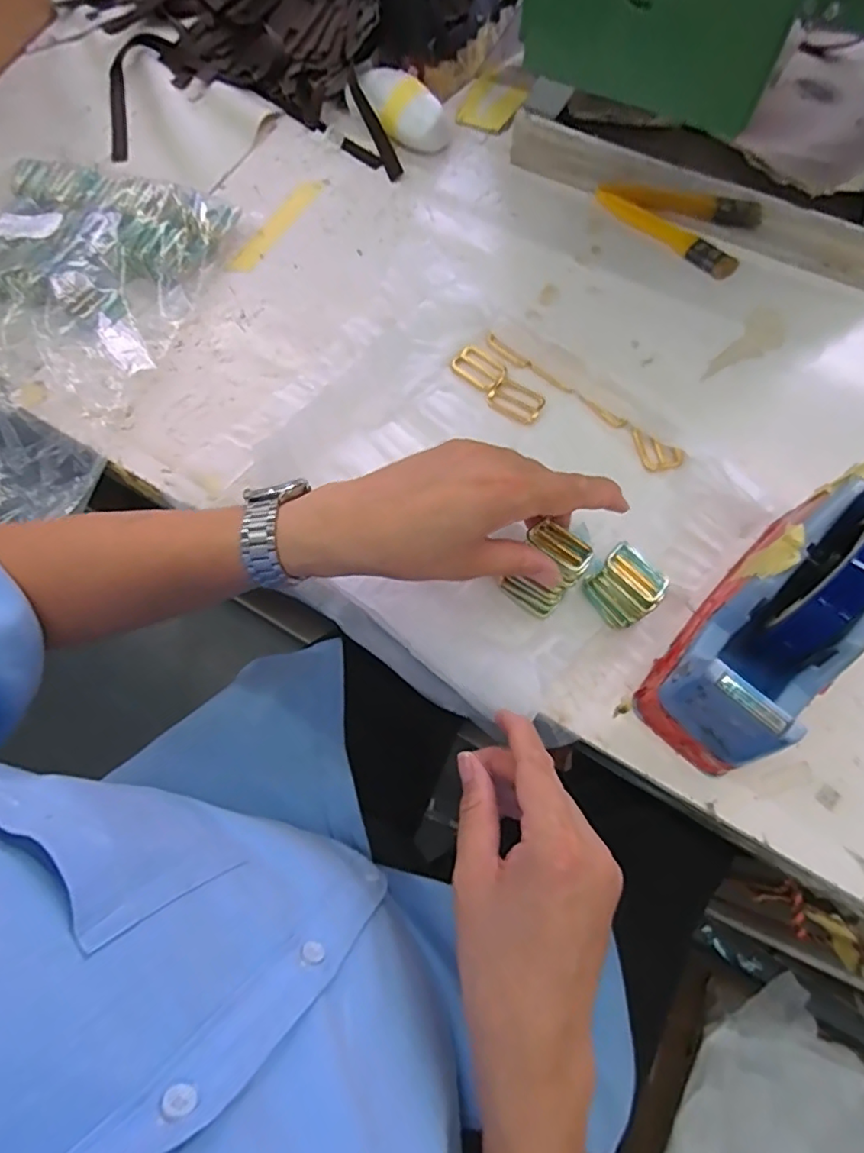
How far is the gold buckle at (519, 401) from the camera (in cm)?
47.6
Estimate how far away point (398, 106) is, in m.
0.569
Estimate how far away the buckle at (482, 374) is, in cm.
49.0
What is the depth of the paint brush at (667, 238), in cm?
54.1
